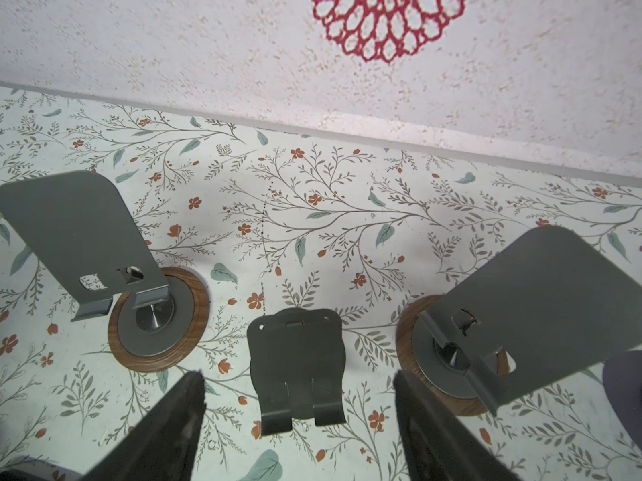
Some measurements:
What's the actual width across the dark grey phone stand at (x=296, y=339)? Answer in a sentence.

Edge to edge, the dark grey phone stand at (x=296, y=339) spans 6.2 centimeters.

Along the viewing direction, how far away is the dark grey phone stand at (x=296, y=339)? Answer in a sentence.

From the viewpoint of this photo, the dark grey phone stand at (x=296, y=339) is 16.4 centimeters away.

